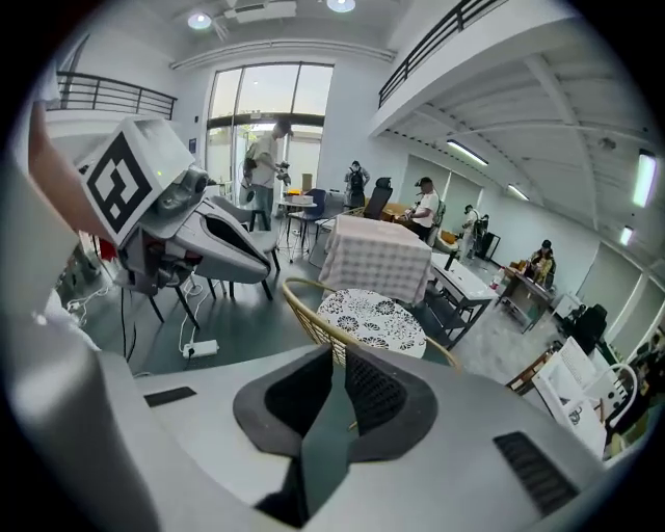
> Would you say point (302, 170) lies more than 9 metres from where the camera is?
no
> How far back from the lens is point (310, 188), in metres? A rough figure will do.
approx. 3.8 metres
> Okay, point (397, 250) versus point (440, 179): which one's closer to the camera?
point (397, 250)
> distance from camera to point (423, 245), in metres? A rough figure will do.
approx. 1.0 metres
> How far does point (397, 321) lie from the point of view of this shot, in metres? A rough figure will do.
approx. 0.6 metres
